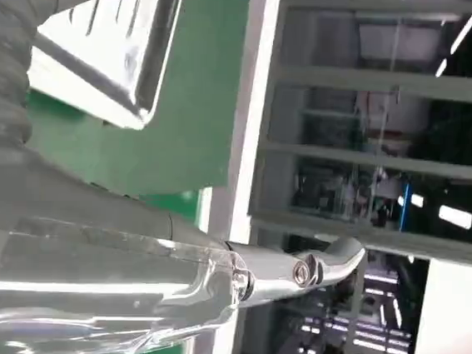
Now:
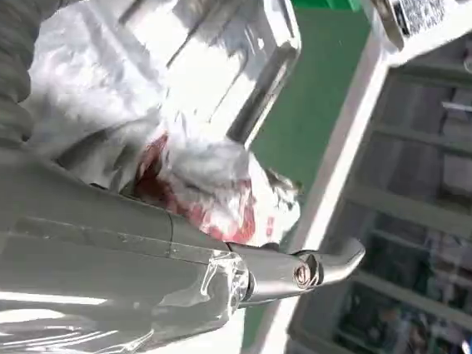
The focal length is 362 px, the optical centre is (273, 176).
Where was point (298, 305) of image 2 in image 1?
[255, 194]
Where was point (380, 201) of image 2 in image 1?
[309, 81]
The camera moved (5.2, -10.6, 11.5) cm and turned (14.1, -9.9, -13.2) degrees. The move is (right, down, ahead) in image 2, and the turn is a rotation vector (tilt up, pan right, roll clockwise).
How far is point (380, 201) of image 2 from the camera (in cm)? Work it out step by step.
Same point in image 1: (309, 81)
Lens distortion: small
With the camera's turn undone = (309, 81) rotated by (-14.1, 9.9, 13.2) degrees = (383, 188)
Disparity in y = 188 − 201 = -13 px
Pixels from centre = 188 − 176 = 12 px
Depth = (focal length × move down − pixels from centre × move ahead) ÷ disparity = (362 × (-10.6) − 12 × 11.5) ÷ (-13) = (-3837.2 − 138) ÷ (-13) = -3975.2 ÷ (-13) = 305.8 cm
